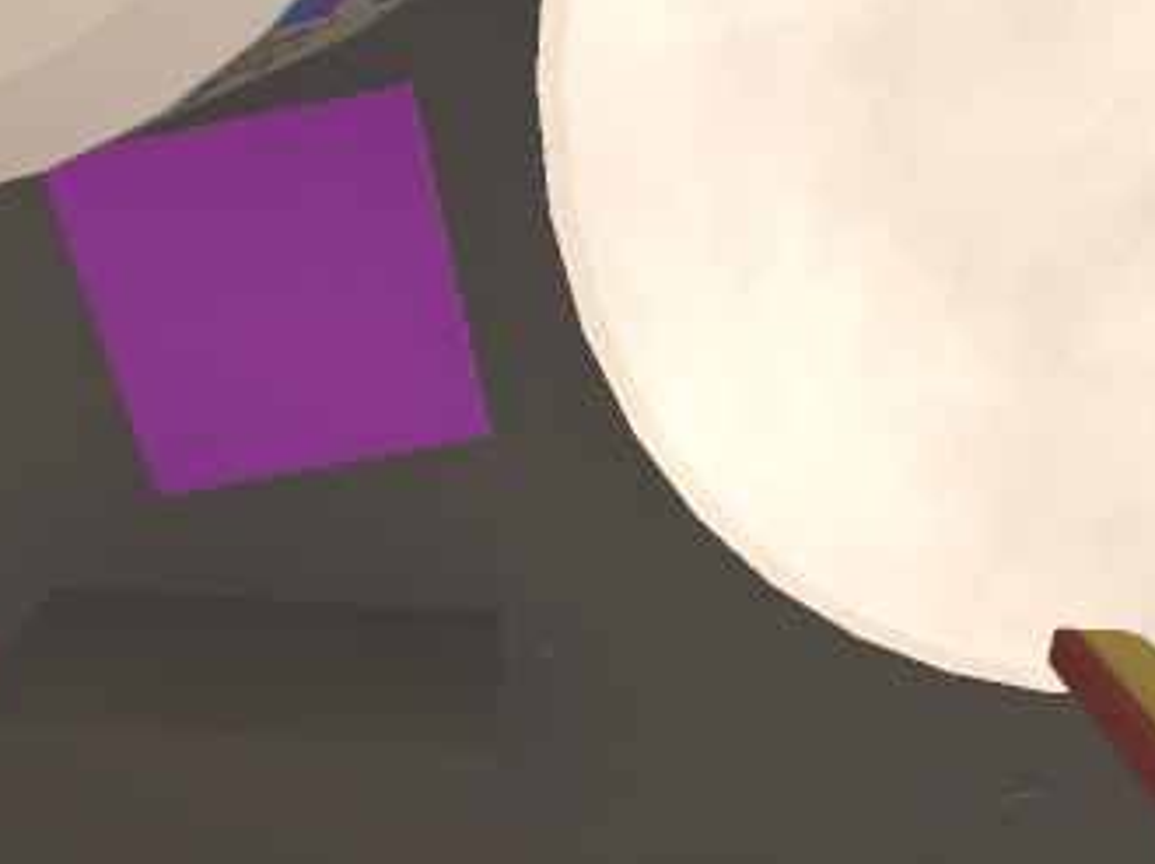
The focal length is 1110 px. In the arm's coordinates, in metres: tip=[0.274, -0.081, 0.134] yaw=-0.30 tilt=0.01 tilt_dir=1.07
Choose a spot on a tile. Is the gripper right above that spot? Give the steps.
Tile: pixel (274, 288)
Where the gripper would land: (514, 403)
Offset right in the picture ~ -0.034 m
Offset up in the picture ~ 0.020 m
Picture right, in the arm's axes = (cos(yaw), sin(yaw)) = (cos(-0.30), sin(-0.30)) = (0.955, -0.296)
Picture up, in the arm's axes = (-sin(yaw), cos(yaw)) = (0.296, 0.955)
Move = offset right * picture right + offset up * picture up = -0.034 * (0.955, -0.296) + 0.020 * (0.296, 0.955) = (-0.027, 0.029) m
Goal = tip + move = (0.274, -0.081) + (-0.027, 0.029) = (0.247, -0.052) m
Distance to move = sqrt((-0.027)**2 + 0.029**2) = 0.040 m
Lined up (within 0.02 m)? 0.040 >= 0.02, so no
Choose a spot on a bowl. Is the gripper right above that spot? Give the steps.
Bowl: pixel (1114, 215)
Where the gripper would land: (514, 403)
Offset right in the picture ~ 0.086 m
Offset up in the picture ~ 0.029 m
Picture right, in the arm's axes = (cos(yaw), sin(yaw)) = (cos(-0.30), sin(-0.30)) = (0.955, -0.296)
Picture up, in the arm's axes = (-sin(yaw), cos(yaw)) = (0.296, 0.955)
Move = offset right * picture right + offset up * picture up = 0.086 * (0.955, -0.296) + 0.029 * (0.296, 0.955) = (0.091, 0.002) m
Goal = tip + move = (0.274, -0.081) + (0.091, 0.002) = (0.365, -0.079) m
Distance to move = sqrt(0.091**2 + 0.002**2) = 0.091 m
Lined up (within 0.02 m)? 0.091 >= 0.02, so no
